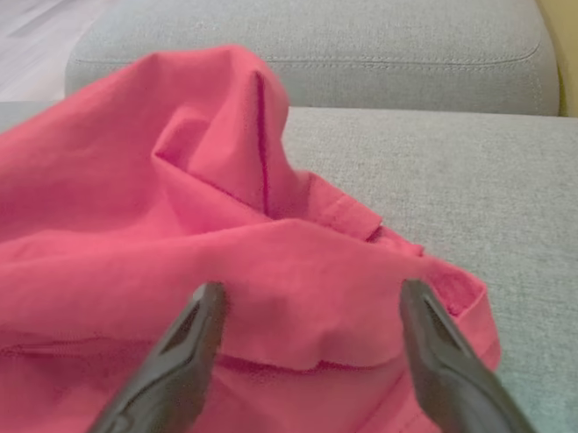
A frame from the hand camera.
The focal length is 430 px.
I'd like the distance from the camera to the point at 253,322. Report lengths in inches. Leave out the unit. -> 4.2
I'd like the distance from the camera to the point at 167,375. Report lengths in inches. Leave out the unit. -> 3.1
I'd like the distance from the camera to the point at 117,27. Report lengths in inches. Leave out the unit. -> 20.5
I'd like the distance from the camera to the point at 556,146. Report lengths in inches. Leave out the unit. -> 9.3
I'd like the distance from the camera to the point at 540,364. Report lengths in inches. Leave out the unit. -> 5.3
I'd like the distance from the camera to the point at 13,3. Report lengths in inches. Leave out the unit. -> 77.2
